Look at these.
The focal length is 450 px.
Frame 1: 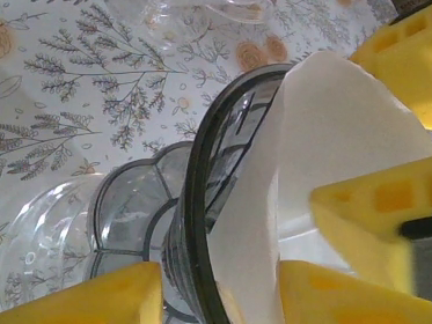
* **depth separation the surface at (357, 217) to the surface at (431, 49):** 4.2 centimeters.
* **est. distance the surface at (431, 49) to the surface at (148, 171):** 11.7 centimeters.
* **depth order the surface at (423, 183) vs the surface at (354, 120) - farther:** The surface at (354, 120).
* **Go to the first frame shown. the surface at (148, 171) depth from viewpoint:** 18.4 centimeters.
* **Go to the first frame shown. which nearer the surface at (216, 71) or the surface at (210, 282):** The surface at (210, 282).
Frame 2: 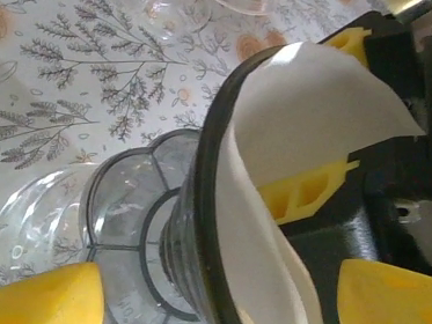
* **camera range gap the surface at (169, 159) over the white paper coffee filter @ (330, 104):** 3.5 centimeters.
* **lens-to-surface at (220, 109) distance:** 10.8 centimeters.
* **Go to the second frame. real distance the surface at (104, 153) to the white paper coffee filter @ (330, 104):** 16.7 centimeters.
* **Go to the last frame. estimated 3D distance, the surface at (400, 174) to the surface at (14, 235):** 19.5 centimeters.
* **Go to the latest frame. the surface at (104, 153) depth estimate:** 27.5 centimeters.
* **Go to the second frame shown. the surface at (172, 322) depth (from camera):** 16.4 centimeters.
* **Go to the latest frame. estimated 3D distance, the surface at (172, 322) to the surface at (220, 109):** 9.0 centimeters.
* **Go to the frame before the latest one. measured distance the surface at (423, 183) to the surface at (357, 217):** 1.8 centimeters.
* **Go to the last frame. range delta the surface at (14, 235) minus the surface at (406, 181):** 12.8 centimeters.
